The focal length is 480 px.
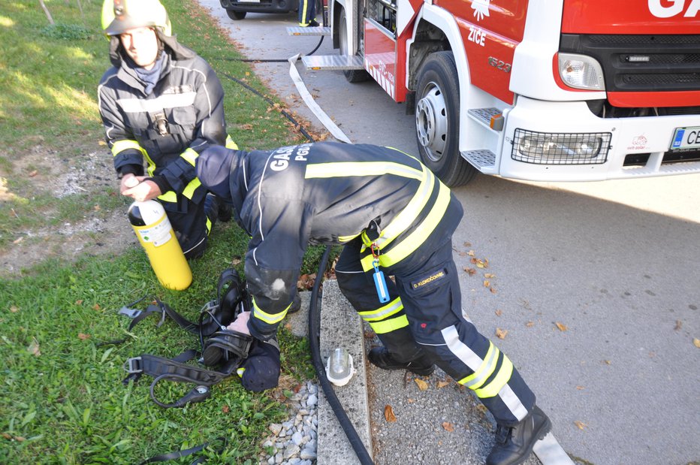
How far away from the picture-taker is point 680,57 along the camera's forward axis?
117 inches

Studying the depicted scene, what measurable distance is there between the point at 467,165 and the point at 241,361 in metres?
2.62

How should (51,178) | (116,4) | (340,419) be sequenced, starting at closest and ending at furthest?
(340,419)
(116,4)
(51,178)

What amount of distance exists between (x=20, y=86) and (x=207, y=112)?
4802 mm

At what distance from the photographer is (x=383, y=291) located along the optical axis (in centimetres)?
215

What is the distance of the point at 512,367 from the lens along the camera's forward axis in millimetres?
2217

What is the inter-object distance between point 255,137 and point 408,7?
2138mm

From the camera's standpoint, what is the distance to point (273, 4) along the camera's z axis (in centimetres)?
1280

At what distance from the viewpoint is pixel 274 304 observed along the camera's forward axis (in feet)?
6.86

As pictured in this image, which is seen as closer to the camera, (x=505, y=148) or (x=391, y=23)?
(x=505, y=148)

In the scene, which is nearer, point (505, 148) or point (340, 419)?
point (340, 419)

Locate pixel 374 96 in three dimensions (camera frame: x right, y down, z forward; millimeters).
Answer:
(370, -2062, 7211)

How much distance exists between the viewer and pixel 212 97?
10.8ft

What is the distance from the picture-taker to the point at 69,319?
2.97 m

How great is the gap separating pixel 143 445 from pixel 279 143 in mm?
3569

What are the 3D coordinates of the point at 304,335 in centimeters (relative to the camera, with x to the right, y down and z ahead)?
(-28, 62, 289)

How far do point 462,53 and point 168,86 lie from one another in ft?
7.15

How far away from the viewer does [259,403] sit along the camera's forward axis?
246 cm

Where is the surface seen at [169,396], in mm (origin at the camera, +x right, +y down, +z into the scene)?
(-945, 856, 2486)

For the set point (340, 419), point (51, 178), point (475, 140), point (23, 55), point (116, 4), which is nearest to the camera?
point (340, 419)

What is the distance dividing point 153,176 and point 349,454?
2083 mm

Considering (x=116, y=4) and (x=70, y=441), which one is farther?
(x=116, y=4)

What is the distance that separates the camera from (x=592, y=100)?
3.00 meters
